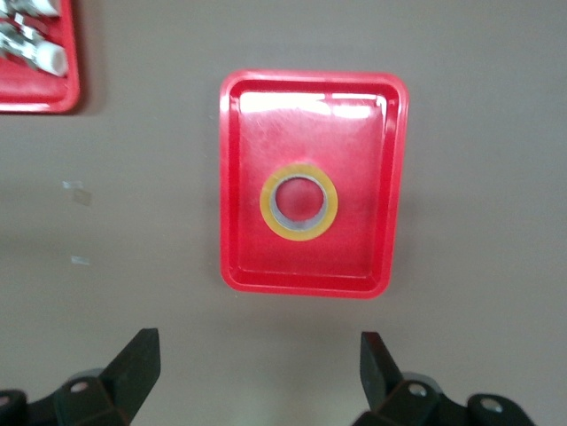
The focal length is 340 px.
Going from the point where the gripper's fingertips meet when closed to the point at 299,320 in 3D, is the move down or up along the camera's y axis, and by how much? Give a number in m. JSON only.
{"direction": "down", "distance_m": 0.122}

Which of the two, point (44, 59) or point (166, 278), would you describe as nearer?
point (44, 59)

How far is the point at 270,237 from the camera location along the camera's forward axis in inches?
21.98

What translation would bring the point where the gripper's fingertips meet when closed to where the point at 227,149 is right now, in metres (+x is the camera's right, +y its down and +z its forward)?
(-0.075, -0.155, 0.339)

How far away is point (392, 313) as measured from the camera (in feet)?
1.871

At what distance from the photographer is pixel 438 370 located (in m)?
0.586

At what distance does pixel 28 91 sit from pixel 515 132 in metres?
0.741

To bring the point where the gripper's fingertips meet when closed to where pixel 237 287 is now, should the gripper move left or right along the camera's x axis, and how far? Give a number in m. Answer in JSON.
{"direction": "left", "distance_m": 0.066}

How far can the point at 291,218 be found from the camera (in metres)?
0.550

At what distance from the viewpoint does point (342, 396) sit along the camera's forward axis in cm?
61.0

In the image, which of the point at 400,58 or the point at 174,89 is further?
the point at 174,89

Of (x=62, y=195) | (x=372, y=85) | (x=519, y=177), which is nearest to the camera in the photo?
(x=372, y=85)

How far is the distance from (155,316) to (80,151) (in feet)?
1.000

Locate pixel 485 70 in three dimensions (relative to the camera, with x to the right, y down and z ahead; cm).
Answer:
(28.4, -20.4, 48.3)

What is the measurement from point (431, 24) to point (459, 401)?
2.014ft

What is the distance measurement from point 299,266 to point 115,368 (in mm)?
456

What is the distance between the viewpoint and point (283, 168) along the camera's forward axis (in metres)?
0.532

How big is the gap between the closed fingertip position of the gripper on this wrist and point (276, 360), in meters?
0.484

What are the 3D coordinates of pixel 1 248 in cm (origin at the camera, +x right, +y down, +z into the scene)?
(-50.0, 5.9, 59.7)

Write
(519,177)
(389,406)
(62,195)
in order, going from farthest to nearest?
1. (62,195)
2. (519,177)
3. (389,406)

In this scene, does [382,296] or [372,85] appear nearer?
[372,85]

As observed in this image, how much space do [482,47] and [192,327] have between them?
0.631 meters

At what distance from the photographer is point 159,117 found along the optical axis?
1.738 ft

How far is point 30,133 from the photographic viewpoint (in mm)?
549

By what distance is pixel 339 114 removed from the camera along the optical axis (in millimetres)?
509

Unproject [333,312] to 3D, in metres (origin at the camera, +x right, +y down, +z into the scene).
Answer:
(0.081, 0.166, 0.578)

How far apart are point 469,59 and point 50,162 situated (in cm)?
66.5
